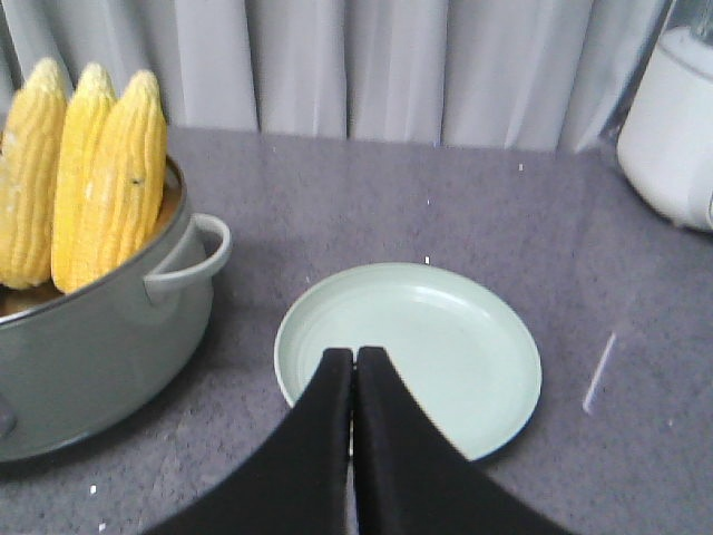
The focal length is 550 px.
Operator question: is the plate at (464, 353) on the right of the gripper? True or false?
true

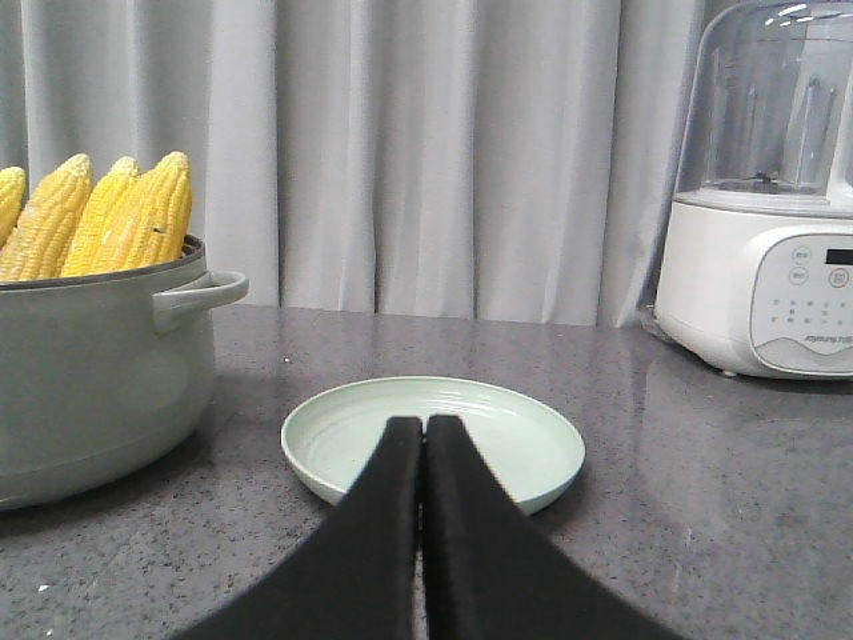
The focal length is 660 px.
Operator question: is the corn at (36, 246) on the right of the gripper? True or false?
false

